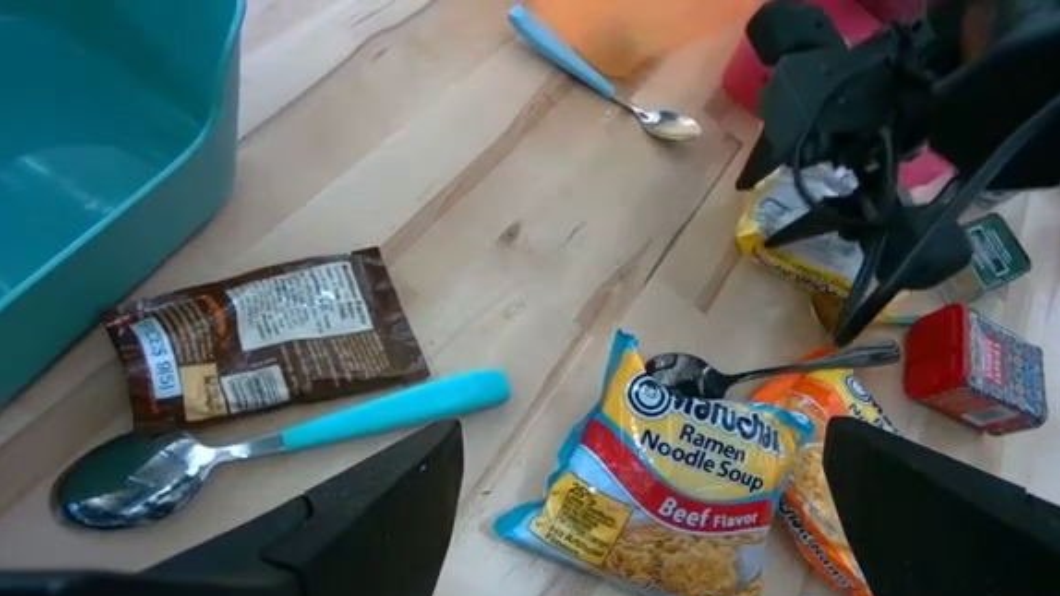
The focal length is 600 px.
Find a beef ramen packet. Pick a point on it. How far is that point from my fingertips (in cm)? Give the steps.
Where the fingertips would meet: pixel (647, 442), depth ≈ 11.0 cm
Beef ramen packet: pixel (650, 515), depth ≈ 27.8 cm
Ahead = object depth − fingertip depth = 27.8 − 11.0 = 16.8 cm
Right of the fingertips ≈ 1.7 cm
Down from the fingertips ≈ 6.4 cm
Straight-line distance = √(ahead² + right² + down²) = √(16.8² + 1.7² + 6.4²) = 18.1 cm
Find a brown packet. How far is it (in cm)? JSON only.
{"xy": [281, 334], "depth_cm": 27.7}
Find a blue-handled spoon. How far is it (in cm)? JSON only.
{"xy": [137, 478], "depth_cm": 23.9}
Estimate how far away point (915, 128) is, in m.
0.299
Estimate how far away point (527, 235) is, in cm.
36.2
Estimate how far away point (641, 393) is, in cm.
27.7
